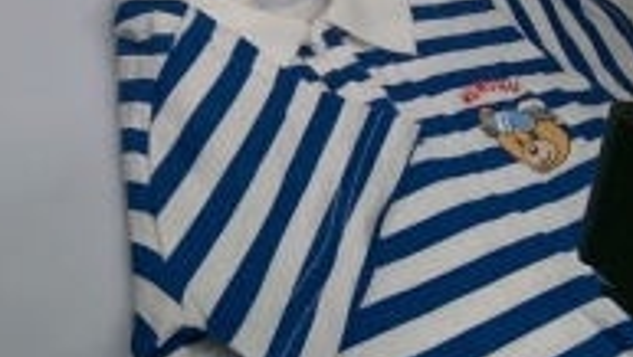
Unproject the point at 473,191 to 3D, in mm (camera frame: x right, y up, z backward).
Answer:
(57, -4, -280)

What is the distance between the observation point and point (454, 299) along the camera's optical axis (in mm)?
251

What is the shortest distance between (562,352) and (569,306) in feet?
0.061

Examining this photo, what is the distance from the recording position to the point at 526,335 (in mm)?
255

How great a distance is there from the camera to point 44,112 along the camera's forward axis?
8.89 inches

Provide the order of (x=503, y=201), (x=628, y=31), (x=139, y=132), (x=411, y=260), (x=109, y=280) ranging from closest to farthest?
(x=109, y=280) < (x=139, y=132) < (x=411, y=260) < (x=503, y=201) < (x=628, y=31)

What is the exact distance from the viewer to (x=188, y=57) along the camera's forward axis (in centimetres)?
24.1

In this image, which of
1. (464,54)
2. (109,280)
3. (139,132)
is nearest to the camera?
(109,280)

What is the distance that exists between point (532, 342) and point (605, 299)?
0.128 ft

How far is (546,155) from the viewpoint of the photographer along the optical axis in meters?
0.308

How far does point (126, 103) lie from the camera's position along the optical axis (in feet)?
0.766

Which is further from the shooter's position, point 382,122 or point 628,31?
point 628,31

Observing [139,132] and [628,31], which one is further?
[628,31]

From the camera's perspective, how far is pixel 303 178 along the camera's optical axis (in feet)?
0.814

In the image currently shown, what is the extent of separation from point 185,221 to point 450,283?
0.312ft

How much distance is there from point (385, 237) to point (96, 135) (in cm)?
10.4

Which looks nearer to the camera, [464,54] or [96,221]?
[96,221]

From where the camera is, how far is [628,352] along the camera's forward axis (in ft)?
0.879

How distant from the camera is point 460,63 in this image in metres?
0.323

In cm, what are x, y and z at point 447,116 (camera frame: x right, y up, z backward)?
(5.1, 2.6, -29.9)

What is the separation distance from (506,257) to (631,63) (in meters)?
0.154

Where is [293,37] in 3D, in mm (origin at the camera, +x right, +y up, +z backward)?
(-10, 56, -284)
